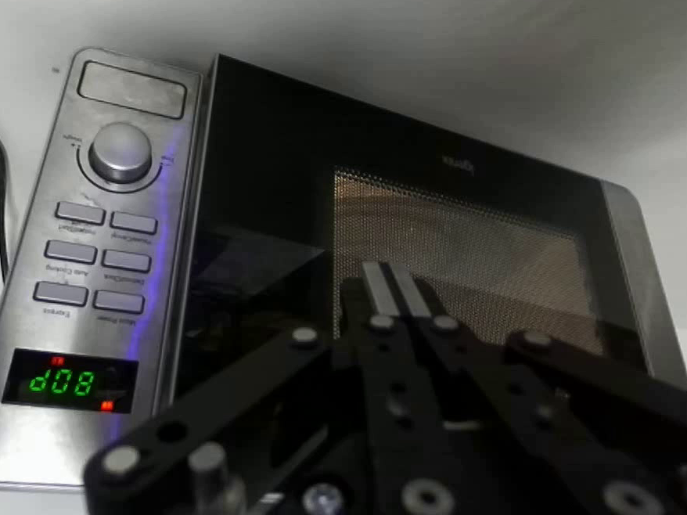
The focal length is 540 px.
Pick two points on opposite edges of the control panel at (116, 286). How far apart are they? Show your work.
True span ≈ 8.3 cm
Edge pixels: (15, 258), (183, 305)
Span in pixels = √((183 - 15)² + (305 - 258)²) = 174 px
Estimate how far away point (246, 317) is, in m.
0.27
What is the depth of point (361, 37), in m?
0.33
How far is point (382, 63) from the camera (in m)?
0.34
